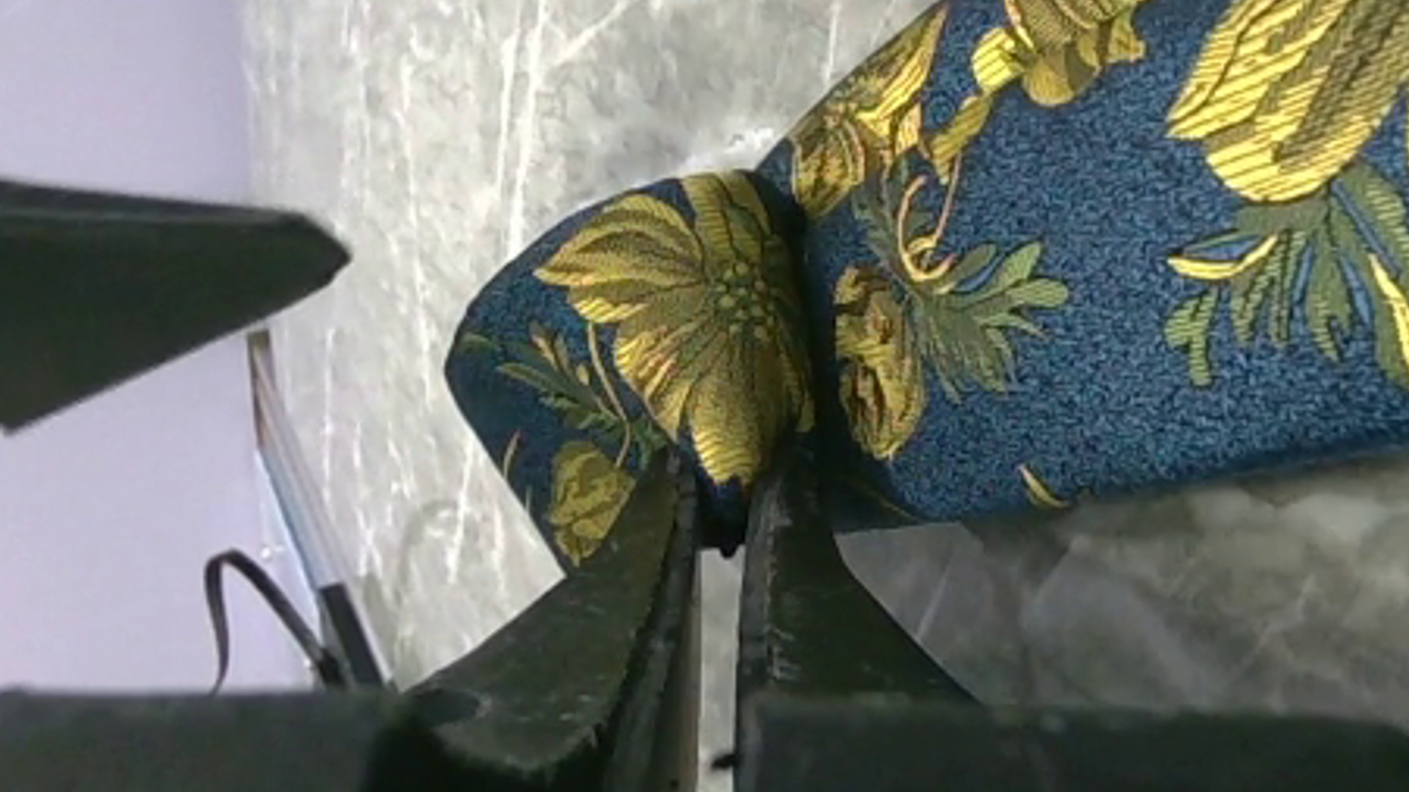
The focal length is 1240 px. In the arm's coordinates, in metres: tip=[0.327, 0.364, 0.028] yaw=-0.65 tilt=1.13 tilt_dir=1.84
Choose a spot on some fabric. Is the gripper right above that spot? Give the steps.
Fabric: pixel (1335, 142)
Where the gripper would land: (857, 447)
Gap right in the picture ≈ 0.073 m
Gap up in the picture ≈ 0.049 m
Picture right, in the arm's axes = (cos(yaw), sin(yaw)) = (cos(-0.65), sin(-0.65)) = (0.796, -0.605)
Picture up, in the arm's axes = (-sin(yaw), cos(yaw)) = (0.605, 0.796)
Move = gap right × picture right + gap up × picture up = 0.073 × (0.796, -0.605) + 0.049 × (0.605, 0.796) = (0.088, -0.005) m
New position = tip + move = (0.327, 0.364) + (0.088, -0.005) = (0.415, 0.359) m
Length of the move = √(0.088² + (-0.005)²) = 0.088 m
Lined up (within 0.02 m)? 0.088 ≥ 0.02, so no
